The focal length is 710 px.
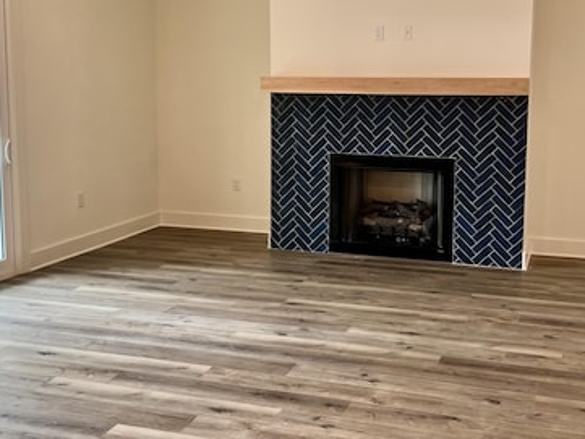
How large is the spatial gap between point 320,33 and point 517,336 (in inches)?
106

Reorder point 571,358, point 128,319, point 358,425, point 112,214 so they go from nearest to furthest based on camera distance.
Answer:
point 358,425, point 571,358, point 128,319, point 112,214

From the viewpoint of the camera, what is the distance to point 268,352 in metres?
3.54

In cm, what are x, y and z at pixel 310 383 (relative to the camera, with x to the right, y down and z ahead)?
(8, 71, 319)

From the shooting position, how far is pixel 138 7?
19.4 ft

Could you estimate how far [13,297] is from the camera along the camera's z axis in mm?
4448

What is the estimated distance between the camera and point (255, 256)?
5.39 metres

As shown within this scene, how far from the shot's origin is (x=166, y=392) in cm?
312

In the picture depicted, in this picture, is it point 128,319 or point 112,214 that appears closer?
point 128,319

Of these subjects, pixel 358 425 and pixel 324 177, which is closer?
pixel 358 425

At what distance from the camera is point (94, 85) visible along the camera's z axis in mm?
5463

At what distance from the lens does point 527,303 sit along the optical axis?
4.22m

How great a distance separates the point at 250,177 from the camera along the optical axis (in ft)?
20.2

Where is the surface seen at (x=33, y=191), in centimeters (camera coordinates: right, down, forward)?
(-177, -20, 497)

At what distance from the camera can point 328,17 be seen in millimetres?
5195

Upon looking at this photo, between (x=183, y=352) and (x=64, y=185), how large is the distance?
223 centimetres

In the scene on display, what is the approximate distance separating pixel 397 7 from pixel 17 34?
8.53ft

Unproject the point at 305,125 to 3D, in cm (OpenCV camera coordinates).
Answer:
(10, -72, 541)

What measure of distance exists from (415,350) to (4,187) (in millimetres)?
2871

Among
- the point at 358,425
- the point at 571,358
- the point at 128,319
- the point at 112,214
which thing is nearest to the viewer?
the point at 358,425

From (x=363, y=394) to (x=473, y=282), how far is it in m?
1.86

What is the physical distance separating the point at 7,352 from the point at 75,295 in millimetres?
900

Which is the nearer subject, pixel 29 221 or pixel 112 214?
pixel 29 221
